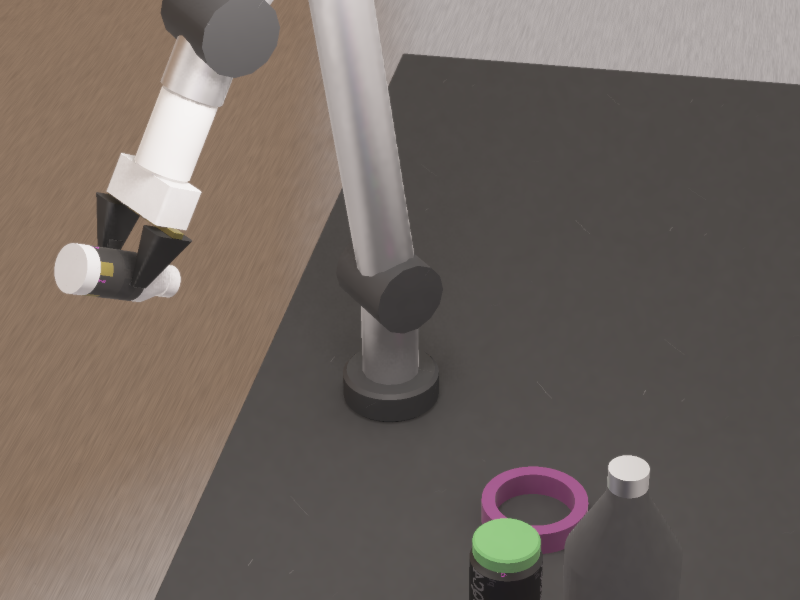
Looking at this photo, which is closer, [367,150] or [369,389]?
[367,150]

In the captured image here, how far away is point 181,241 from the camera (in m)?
1.688

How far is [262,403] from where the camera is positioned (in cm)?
197.5

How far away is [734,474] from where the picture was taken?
6.126 ft

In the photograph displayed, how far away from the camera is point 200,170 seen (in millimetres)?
3682

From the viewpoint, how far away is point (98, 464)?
2919 mm

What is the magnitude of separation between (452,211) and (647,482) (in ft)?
3.136

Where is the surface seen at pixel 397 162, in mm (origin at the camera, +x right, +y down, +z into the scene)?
(-2, -131, 1809)

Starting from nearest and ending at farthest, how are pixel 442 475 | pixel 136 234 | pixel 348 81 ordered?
pixel 348 81 < pixel 442 475 < pixel 136 234

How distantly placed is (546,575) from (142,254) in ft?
1.544

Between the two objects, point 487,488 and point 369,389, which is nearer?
point 487,488

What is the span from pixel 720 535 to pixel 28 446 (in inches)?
57.57

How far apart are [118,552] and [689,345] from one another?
1048 millimetres

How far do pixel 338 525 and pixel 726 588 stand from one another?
1.206ft

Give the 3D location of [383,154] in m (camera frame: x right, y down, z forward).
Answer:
(-0.015, -0.137, 1.786)

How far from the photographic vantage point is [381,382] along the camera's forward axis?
1.941m

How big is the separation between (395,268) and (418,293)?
38mm

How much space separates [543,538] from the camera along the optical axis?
5.781 ft

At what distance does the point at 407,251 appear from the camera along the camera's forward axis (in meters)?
1.864

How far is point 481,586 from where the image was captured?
163.2 centimetres

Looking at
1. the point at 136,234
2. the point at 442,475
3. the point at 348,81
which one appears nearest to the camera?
the point at 348,81

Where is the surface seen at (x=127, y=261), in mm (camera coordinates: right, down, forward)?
(-244, -35, 1705)
